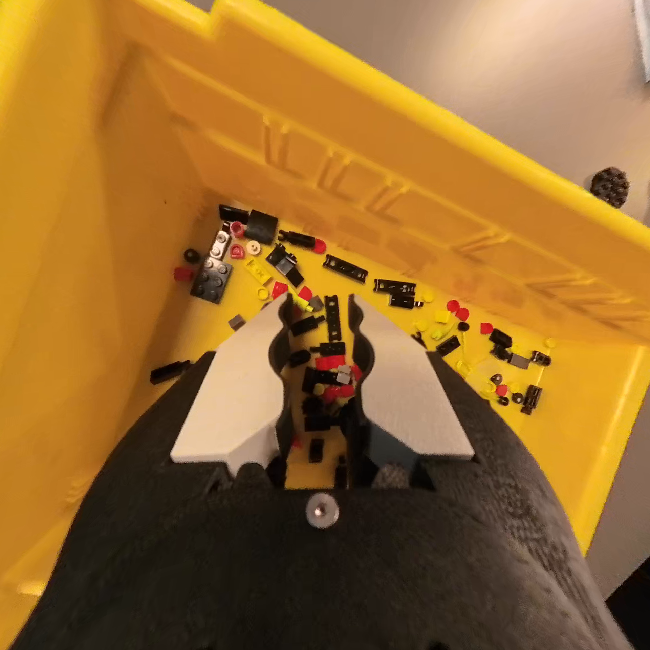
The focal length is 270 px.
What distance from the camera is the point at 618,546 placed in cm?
23.3

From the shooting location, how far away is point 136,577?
0.042 m

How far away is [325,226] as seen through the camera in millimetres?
149

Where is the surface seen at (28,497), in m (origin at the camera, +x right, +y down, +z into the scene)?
(-0.112, 0.065, 0.103)

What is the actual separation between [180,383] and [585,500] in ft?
0.782

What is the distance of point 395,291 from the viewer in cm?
17.4

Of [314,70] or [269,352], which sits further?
[269,352]

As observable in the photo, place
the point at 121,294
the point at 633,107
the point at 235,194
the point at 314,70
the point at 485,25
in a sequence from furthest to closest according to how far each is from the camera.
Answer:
the point at 633,107
the point at 485,25
the point at 235,194
the point at 121,294
the point at 314,70

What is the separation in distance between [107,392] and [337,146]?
14.6cm

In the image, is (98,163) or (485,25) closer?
(98,163)

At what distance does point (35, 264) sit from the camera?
0.072m

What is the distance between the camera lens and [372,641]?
0.122 ft

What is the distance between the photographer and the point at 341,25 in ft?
0.548

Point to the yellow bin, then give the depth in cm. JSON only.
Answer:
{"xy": [352, 140], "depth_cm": 8.4}

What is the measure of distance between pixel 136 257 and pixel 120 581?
0.110 meters

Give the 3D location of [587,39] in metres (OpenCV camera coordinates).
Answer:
(0.191, -0.208, 0.198)

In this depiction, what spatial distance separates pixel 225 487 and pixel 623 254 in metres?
0.138

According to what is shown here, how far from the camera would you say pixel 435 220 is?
0.108m

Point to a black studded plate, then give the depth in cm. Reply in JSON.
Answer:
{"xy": [211, 281], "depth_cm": 15.6}
